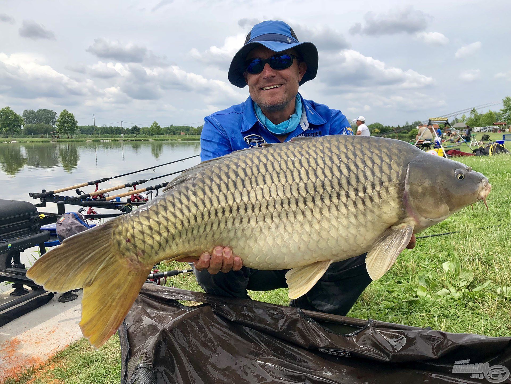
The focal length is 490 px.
The black sunglasses — how long is it (m)? Digits only.
0.14
How long is the large common carp at its longest point (m)? Digits only.
0.88
how far away is the black sunglasses from the camera in this shot
I need it in m. Digits only.
1.22
For my lab report, what is the width of the large common carp (m)? Digits only.
0.29
